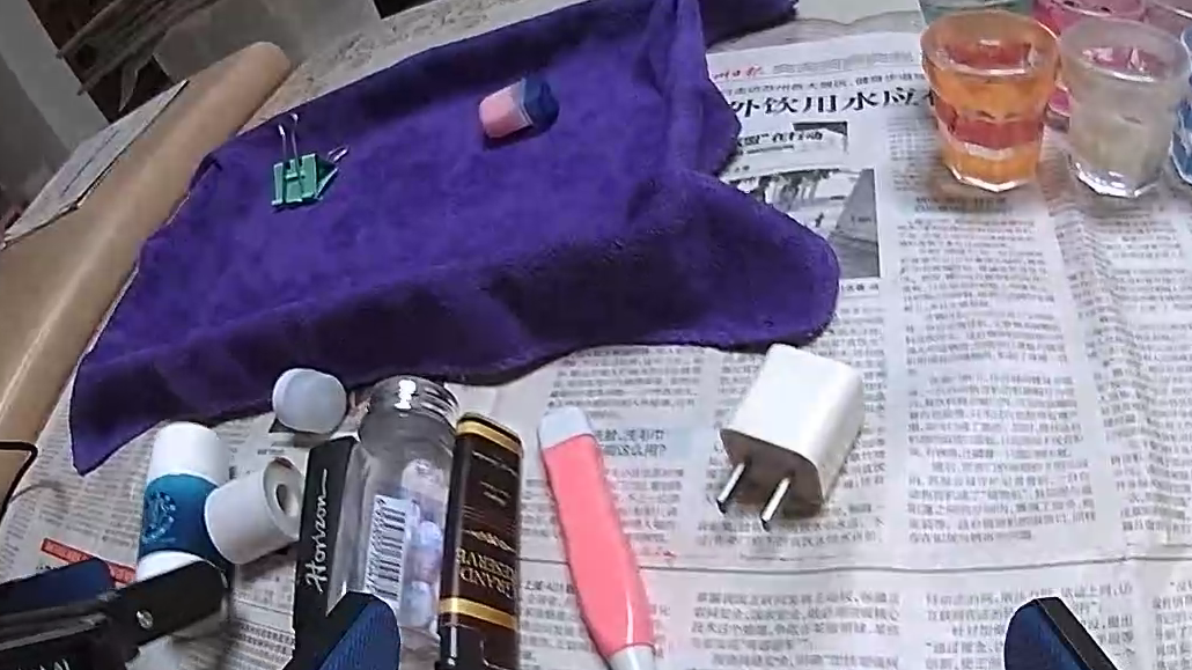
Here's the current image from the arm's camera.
Find a pink tube. Give the pixel, then the depth in cm.

(x=596, y=537), 17.5 centimeters

Is a green clip visible?

Yes

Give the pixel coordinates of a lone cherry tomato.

Lone cherry tomato not found

Do you see a black box anywhere?

Yes

